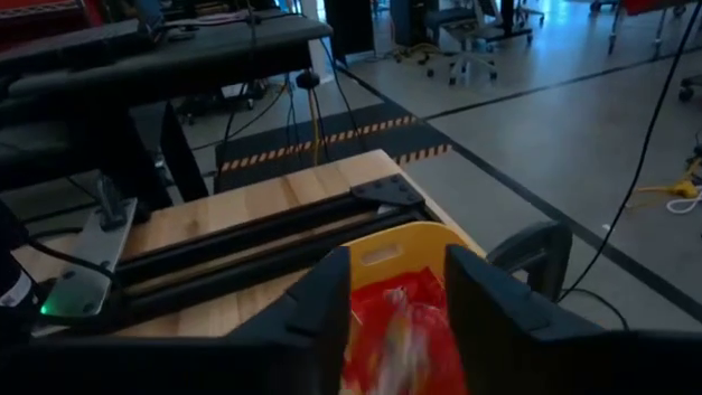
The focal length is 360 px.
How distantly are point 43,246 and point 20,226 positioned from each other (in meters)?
0.051

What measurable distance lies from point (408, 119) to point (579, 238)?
1548 millimetres

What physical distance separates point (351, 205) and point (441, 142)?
2065 millimetres

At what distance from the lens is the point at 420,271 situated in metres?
0.281

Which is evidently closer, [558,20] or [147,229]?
[147,229]

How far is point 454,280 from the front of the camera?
91mm

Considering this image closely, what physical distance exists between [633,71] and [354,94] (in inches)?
90.55

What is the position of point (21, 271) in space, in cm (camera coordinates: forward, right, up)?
(29.2, -26.3, -5.9)

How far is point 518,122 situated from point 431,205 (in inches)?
92.39

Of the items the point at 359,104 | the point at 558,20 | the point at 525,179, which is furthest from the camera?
the point at 558,20

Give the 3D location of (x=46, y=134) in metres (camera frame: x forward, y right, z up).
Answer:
(0.583, -0.487, 0.100)

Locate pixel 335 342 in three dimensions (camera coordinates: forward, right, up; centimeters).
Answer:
(7.9, -0.3, -3.2)

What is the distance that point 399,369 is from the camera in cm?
19.8

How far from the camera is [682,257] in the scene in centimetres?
131.2

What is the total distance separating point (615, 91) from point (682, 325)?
2124 mm

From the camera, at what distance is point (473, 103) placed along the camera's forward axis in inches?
109.67

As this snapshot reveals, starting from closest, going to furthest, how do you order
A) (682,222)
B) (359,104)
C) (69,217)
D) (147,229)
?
1. (147,229)
2. (682,222)
3. (69,217)
4. (359,104)

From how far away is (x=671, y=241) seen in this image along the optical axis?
139.2 cm

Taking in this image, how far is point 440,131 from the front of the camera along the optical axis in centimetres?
245.3

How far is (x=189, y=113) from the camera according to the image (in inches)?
136.88

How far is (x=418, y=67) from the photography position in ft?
12.475

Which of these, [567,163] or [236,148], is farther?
[236,148]

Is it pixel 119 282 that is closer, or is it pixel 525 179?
pixel 119 282
